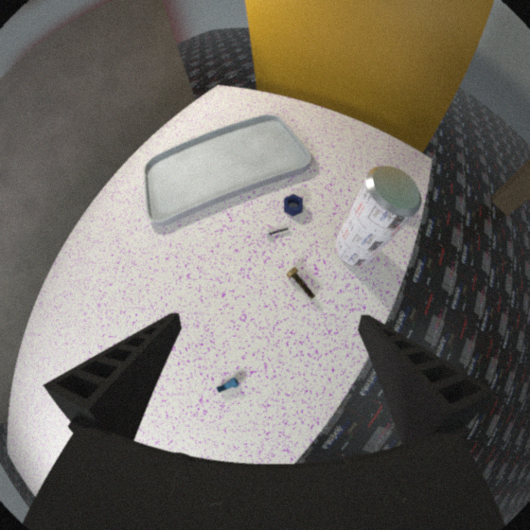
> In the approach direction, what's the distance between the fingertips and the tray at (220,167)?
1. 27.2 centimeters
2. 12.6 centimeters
1. 27.2 centimeters
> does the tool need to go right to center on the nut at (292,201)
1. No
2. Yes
2. Yes
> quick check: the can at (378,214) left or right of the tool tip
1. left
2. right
2. right
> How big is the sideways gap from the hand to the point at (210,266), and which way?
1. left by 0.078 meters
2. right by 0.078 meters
1. left by 0.078 meters
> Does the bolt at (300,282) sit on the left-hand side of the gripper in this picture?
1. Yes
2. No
2. No
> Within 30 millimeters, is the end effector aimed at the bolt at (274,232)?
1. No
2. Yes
2. Yes
